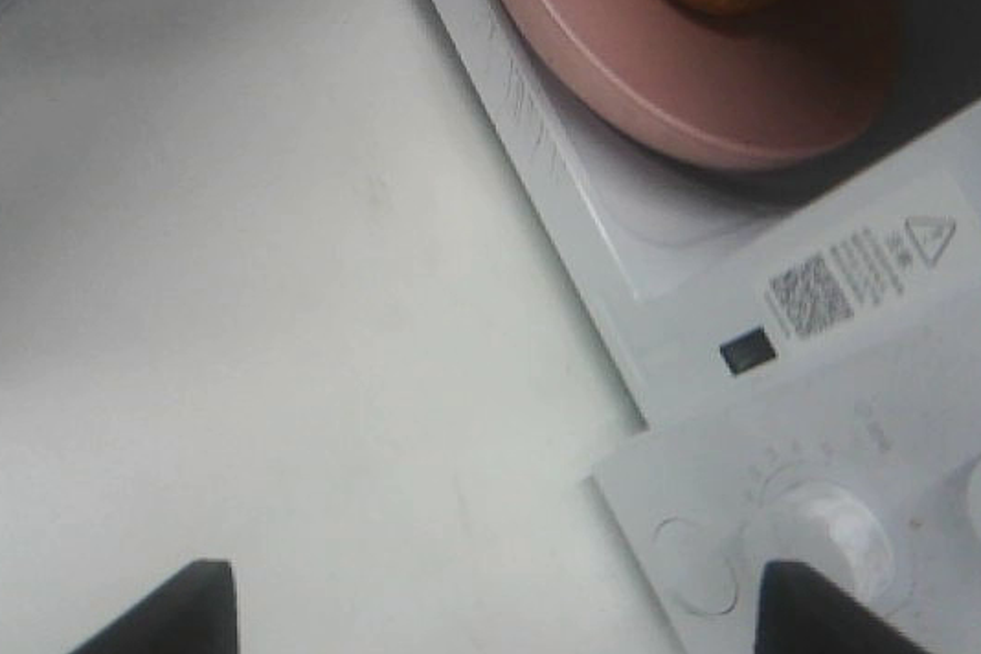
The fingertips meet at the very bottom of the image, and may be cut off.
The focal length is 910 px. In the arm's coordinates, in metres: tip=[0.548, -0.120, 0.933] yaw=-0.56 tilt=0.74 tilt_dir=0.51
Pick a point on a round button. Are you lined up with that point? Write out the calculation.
Round button: pixel (700, 564)
Spot straight below the gripper: (242, 631)
Gap right in the image ~ 0.139 m
Gap up in the image ~ 0.022 m
Image right, in the arm's axes = (cos(yaw), sin(yaw)) = (cos(-0.56), sin(-0.56)) = (0.847, -0.531)
Image up, in the arm's axes = (-sin(yaw), cos(yaw)) = (0.531, 0.847)
Move = gap right * image right + gap up * image up = 0.139 * (0.847, -0.531) + 0.022 * (0.531, 0.847) = (0.129, -0.055) m
Goal = tip + move = (0.548, -0.120) + (0.129, -0.055) = (0.677, -0.175) m
Length of the move = sqrt(0.129**2 + (-0.055)**2) = 0.140 m
Lined up (within 0.02 m)? 0.140 >= 0.02, so no
